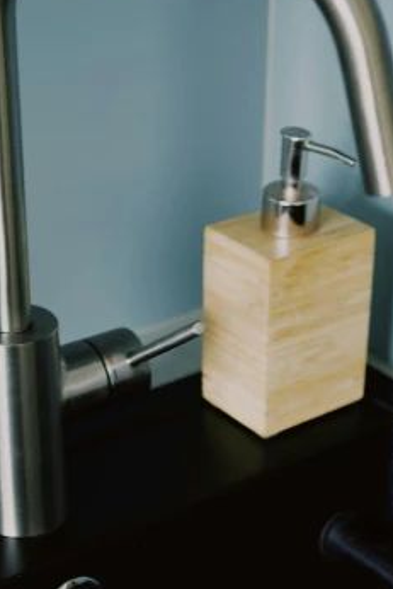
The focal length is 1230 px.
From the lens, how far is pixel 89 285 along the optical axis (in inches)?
35.1

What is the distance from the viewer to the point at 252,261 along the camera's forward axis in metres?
0.76

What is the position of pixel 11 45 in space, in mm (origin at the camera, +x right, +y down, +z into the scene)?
(-92, -124, 619)

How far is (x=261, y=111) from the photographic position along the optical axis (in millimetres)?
947

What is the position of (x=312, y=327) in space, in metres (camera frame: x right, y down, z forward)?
(0.07, 0.02, 0.79)

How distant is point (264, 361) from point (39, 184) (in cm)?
20

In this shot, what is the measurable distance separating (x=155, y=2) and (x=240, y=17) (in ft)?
0.27

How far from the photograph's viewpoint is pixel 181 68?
878 millimetres

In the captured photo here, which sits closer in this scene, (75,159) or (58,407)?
(58,407)

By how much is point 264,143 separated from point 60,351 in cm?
32

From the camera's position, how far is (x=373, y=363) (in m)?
0.92

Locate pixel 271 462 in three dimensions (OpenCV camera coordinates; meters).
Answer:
(0.05, 0.11, 0.79)

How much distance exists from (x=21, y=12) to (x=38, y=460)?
0.28 m

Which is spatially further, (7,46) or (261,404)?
(261,404)

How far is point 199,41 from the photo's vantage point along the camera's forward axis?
88cm

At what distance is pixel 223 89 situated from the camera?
912 millimetres

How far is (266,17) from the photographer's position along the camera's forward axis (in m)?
0.92

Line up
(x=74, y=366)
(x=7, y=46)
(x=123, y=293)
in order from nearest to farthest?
(x=7, y=46) → (x=74, y=366) → (x=123, y=293)

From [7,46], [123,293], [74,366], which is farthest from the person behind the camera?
[123,293]

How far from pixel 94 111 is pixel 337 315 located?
22cm

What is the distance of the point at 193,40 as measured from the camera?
877mm

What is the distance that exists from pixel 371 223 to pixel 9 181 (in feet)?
1.10
